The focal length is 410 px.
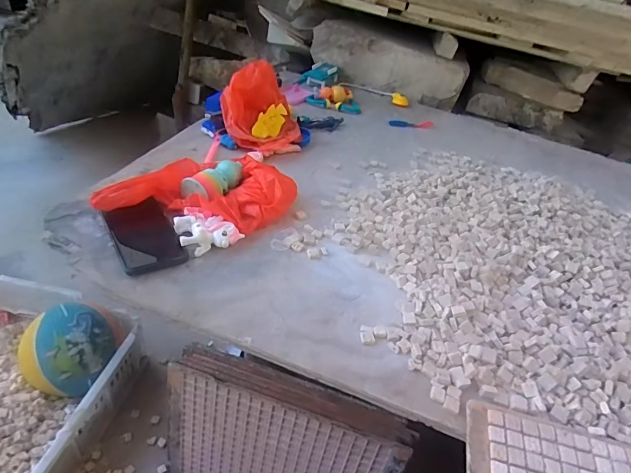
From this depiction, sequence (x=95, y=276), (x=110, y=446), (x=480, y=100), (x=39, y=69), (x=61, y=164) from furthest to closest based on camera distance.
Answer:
(x=61, y=164)
(x=39, y=69)
(x=480, y=100)
(x=110, y=446)
(x=95, y=276)

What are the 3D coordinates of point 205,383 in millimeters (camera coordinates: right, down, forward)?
(-161, 217, 605)

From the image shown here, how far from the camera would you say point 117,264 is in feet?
1.73

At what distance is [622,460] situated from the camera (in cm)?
40.6

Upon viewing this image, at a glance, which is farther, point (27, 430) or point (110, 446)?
point (110, 446)

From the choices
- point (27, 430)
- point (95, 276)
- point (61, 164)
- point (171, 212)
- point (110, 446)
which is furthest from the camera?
point (61, 164)

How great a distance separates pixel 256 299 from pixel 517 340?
1.034 feet

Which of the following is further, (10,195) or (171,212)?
(10,195)

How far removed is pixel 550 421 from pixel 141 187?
1.936 ft

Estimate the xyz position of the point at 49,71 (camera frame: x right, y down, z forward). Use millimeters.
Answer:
(-898, -558, 1388)

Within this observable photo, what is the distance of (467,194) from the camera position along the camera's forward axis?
0.73 metres

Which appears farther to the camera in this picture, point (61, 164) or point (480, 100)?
point (61, 164)

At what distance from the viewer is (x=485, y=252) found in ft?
2.00

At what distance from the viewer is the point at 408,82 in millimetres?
1185

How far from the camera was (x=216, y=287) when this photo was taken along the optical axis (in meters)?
0.52

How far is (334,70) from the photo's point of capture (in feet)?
3.72

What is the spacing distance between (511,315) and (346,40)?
2.983ft

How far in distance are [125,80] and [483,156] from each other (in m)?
1.37

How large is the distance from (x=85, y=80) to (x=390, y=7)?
3.691ft

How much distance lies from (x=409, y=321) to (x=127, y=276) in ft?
1.17

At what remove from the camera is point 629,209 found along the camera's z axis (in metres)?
0.92

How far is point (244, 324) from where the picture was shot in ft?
1.58

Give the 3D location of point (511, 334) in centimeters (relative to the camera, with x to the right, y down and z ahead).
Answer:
(23.4, 11.6, 49.1)
